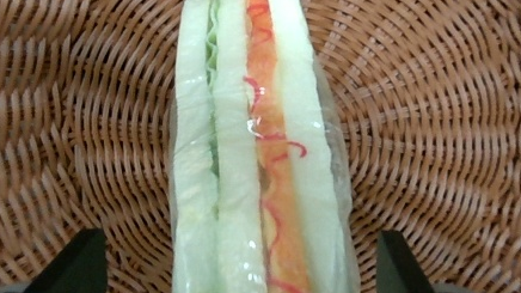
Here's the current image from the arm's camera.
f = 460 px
Sideways and up-down adjustment to point the claw at the basket at pixel (491,36)? Give it in cm. Reply in plain English. Answer: Jog 11.2 centimetres right and 6.8 centimetres up.
Going 8 centimetres along the direction the fingers point: short of the basket at pixel (491,36) still? Answer: No
Is it an upward or downward move in the gripper's image to point at the sandwich at pixel (258,179)? Reply in plain English. Answer: Go up to aim at the sandwich at pixel (258,179).
Give the horizontal offset in the image from the fingertips to the sandwich at pixel (258,179). Give it in cm. Reply in plain English. Answer: Roughly 0.6 centimetres right.
